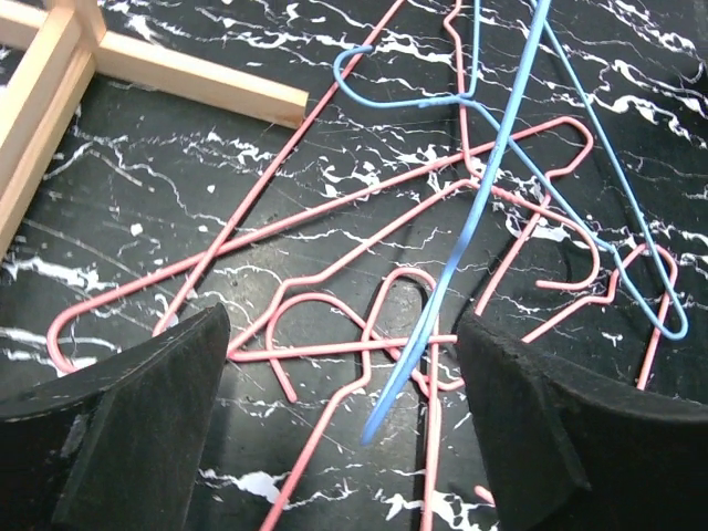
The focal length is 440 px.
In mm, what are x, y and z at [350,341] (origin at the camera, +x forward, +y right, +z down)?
(251, 2, 42)

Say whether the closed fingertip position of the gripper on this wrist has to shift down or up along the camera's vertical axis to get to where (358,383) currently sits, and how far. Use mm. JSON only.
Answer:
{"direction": "down", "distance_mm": 45}

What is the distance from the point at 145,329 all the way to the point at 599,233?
0.315 meters

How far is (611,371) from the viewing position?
11.20 inches

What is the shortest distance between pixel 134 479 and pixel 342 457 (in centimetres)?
17.7

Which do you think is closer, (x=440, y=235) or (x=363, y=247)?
(x=363, y=247)

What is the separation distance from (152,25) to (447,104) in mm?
216

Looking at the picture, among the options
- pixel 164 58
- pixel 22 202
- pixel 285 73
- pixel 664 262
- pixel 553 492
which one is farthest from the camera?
pixel 664 262

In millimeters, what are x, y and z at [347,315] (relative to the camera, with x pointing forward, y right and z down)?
(254, 1, 28)

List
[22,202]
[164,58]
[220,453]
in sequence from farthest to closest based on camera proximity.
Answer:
[164,58], [22,202], [220,453]

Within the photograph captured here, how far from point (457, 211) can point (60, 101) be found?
0.248 meters

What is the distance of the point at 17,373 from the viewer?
207mm

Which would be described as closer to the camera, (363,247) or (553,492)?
(553,492)

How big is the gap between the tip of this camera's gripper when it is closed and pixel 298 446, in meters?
0.109

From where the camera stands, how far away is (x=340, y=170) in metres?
0.287

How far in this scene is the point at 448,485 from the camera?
0.236 meters

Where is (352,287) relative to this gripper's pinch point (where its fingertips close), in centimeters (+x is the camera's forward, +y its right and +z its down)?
(11.3, 0.6, -0.8)

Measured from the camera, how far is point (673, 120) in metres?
0.387

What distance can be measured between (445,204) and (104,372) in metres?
0.249

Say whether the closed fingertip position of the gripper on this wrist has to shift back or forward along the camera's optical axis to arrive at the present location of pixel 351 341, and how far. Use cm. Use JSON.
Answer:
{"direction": "forward", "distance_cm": 10.2}

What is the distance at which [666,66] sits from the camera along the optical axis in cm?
41.1

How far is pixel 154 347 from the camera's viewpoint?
10.2 centimetres

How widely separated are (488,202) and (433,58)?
12.9cm

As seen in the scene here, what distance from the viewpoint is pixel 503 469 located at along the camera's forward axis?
8.2cm

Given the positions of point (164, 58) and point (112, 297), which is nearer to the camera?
point (112, 297)

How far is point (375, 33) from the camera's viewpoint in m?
0.333

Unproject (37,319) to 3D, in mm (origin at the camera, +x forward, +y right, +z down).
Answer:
(217, -156, 26)
